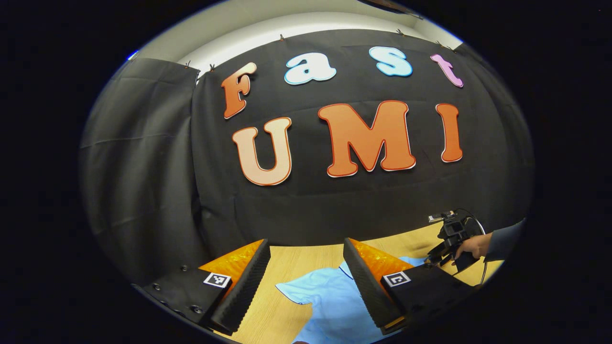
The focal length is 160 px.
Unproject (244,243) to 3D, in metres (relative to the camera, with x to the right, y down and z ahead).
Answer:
(-0.364, 0.450, 0.770)

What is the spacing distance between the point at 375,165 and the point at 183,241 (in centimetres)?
104.9

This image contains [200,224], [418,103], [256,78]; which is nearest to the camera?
[418,103]

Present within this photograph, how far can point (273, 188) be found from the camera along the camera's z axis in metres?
0.681

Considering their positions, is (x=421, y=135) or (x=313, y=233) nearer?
(x=421, y=135)

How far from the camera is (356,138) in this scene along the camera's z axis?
1.765ft

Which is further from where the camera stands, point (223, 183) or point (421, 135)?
point (223, 183)

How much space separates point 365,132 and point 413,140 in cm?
20.7

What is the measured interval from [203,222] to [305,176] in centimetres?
69.3

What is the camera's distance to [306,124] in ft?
1.901

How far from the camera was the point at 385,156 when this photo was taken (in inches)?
20.77

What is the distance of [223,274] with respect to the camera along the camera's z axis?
73 millimetres

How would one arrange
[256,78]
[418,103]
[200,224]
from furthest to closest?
1. [200,224]
2. [256,78]
3. [418,103]

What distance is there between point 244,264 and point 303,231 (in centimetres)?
64.0

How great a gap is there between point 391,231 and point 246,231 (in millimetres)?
773

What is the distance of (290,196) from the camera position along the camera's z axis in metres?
0.664

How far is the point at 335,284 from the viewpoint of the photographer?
38.3 cm

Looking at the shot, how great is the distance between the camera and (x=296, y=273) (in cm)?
48.5

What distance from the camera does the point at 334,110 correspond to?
0.536 metres

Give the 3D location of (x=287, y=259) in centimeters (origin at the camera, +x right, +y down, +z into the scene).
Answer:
(-8.4, 42.6, 59.4)

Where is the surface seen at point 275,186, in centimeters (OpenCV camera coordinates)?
(-13.8, 5.0, 67.6)

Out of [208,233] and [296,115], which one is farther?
[208,233]

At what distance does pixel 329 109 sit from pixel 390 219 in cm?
59.9
